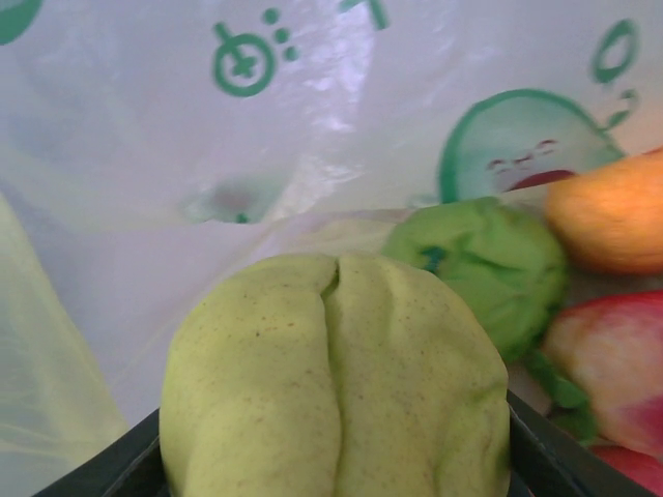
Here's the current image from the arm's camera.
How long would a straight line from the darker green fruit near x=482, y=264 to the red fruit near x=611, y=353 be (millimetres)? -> Around 47 millimetres, point to point.
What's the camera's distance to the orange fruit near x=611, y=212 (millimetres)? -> That's 145 millimetres.
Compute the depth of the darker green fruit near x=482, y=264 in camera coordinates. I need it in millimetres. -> I'd say 146 millimetres.
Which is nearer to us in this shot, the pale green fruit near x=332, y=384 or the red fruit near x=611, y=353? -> The pale green fruit is in front.
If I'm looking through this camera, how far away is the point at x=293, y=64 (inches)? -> Approximately 5.0 inches.
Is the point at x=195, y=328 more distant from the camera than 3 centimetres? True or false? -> True.
